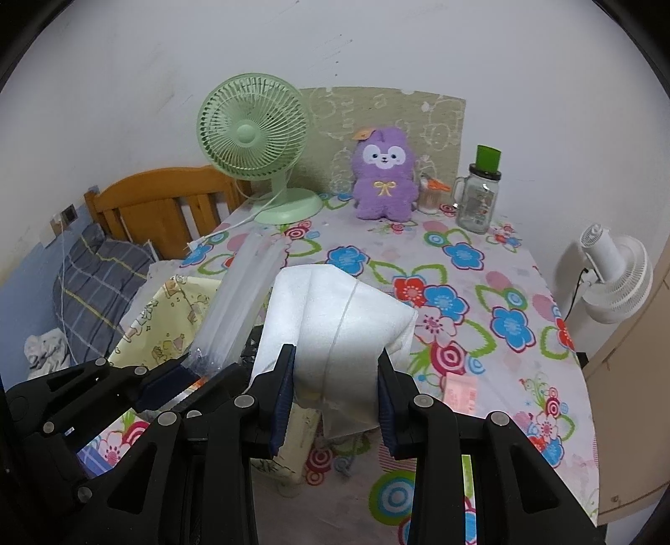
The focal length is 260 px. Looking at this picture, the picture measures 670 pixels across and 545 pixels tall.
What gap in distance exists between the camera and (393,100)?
0.467 metres

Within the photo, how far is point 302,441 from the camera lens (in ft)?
0.544

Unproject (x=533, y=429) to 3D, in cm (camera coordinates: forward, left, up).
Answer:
(19.2, -22.8, -16.1)

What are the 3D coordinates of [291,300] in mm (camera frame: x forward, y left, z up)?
(133, 21, -7)

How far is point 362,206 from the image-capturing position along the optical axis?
52.3 centimetres

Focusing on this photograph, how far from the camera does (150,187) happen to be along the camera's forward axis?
0.684 meters

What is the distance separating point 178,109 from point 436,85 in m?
0.703

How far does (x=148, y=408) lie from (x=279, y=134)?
43.4 centimetres

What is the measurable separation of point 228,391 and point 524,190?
75.7cm

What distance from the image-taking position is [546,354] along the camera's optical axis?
0.262m

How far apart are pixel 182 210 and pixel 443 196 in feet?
2.707

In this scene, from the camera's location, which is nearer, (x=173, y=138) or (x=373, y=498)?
(x=373, y=498)

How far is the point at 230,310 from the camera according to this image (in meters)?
0.140

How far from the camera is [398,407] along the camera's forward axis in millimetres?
74

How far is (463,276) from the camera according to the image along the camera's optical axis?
388 mm

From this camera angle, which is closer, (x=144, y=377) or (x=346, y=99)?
(x=144, y=377)

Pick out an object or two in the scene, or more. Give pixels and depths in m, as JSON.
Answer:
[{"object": "white folded foam sheet", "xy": [335, 319], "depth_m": 0.110}]

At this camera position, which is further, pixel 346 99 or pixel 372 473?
pixel 346 99
